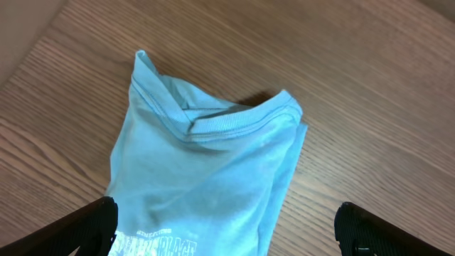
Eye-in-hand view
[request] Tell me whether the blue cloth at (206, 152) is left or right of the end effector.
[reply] Left.
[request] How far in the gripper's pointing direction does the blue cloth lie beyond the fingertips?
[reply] 0.117 m.
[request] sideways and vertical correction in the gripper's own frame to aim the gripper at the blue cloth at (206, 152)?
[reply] 0.020 m to the left, then 0.045 m down.
